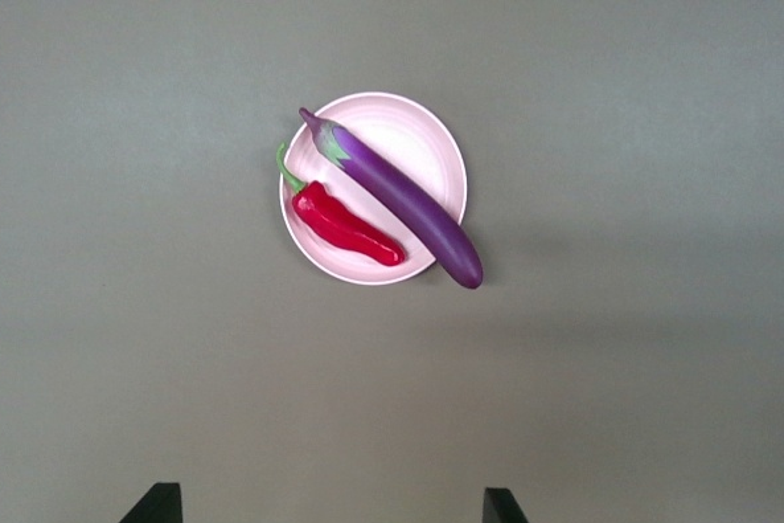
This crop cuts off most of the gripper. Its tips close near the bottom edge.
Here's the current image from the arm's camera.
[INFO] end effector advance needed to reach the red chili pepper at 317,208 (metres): 0.38
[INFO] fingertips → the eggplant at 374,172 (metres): 0.41
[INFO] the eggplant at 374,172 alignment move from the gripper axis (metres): 0.02 right, 0.18 up
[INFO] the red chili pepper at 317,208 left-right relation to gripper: left
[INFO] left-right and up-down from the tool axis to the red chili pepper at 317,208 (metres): 0.04 left, 0.15 up
